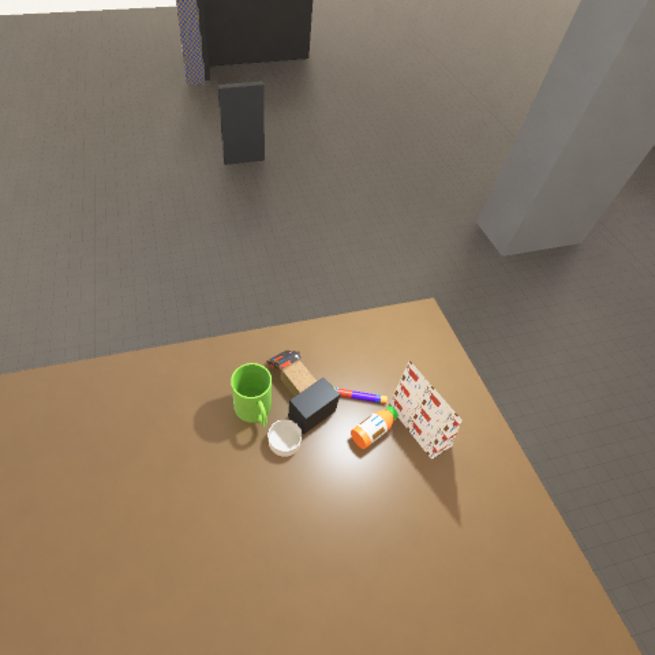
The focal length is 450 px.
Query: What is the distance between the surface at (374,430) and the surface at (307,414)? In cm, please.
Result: 14.8
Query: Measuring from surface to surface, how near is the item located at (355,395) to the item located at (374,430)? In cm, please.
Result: 1.8
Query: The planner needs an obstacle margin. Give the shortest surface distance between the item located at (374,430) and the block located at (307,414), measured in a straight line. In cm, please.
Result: 6.1
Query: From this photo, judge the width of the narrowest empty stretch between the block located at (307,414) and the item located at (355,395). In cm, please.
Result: 1.1
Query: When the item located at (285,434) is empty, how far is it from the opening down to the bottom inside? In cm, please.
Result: 2.8
